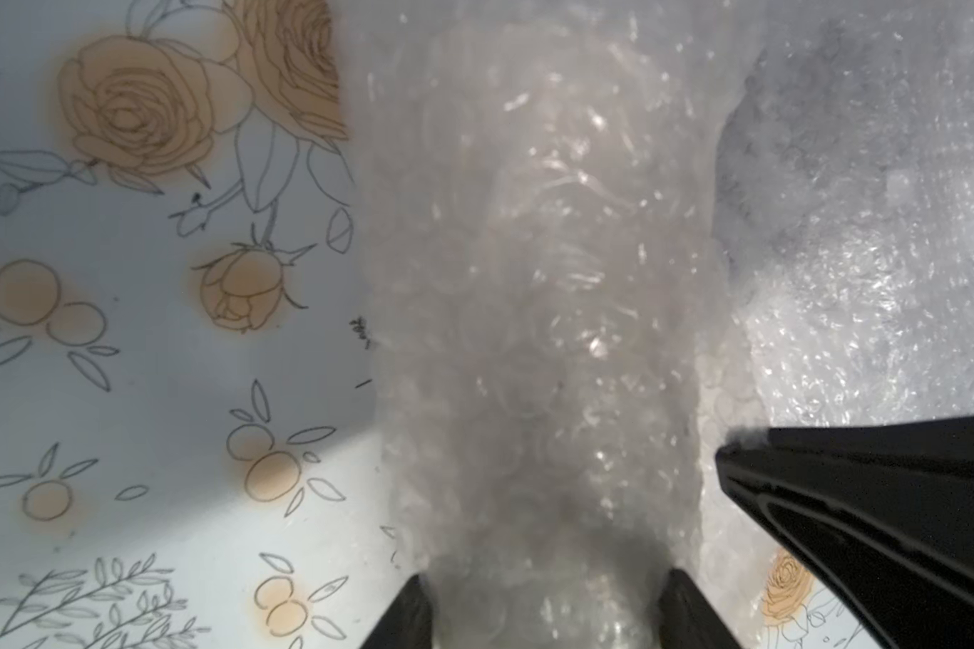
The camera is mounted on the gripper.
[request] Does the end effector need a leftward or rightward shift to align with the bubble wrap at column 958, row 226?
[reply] Right.
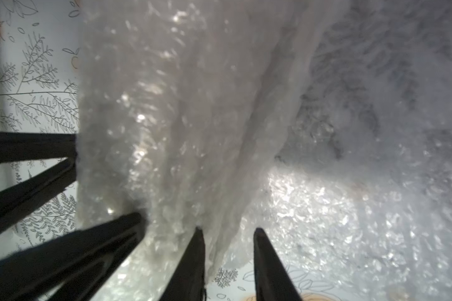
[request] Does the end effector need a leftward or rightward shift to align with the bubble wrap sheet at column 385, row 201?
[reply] Right.
